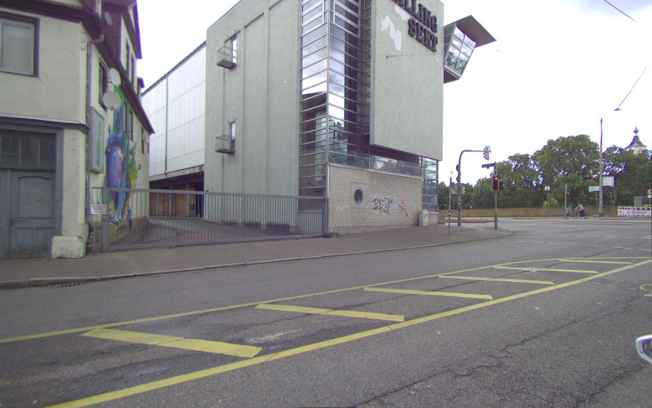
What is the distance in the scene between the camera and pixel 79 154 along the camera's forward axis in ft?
32.0

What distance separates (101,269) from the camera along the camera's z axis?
805 cm

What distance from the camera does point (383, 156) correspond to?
70.3ft

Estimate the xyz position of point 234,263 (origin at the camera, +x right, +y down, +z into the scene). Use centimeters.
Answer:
(-262, 153, 932)

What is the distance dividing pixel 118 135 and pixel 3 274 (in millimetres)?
9414

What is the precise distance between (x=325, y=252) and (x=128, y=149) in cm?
1256

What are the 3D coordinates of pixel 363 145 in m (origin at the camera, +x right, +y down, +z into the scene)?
(2.04, -3.49, 19.77)

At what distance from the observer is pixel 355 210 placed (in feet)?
63.1

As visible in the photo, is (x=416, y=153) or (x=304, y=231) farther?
(x=416, y=153)

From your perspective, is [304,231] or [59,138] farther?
[304,231]

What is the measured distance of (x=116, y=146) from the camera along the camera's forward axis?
14.3 metres

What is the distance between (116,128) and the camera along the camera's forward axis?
14.3 metres

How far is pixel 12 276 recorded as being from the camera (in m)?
6.85

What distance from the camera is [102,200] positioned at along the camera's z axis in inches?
411

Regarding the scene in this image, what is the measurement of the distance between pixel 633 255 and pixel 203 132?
89.3ft

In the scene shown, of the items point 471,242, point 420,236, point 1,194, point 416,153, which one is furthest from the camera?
point 416,153

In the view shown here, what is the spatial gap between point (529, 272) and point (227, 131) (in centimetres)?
2244

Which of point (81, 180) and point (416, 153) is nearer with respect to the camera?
point (81, 180)

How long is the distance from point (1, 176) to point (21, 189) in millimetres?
506

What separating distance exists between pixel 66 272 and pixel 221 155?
1895 centimetres

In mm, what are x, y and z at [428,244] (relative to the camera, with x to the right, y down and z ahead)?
(4037, 1469, 13510)

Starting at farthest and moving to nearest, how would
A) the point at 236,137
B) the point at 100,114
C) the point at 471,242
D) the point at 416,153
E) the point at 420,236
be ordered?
1. the point at 236,137
2. the point at 416,153
3. the point at 420,236
4. the point at 471,242
5. the point at 100,114

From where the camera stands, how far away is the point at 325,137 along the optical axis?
17614 millimetres
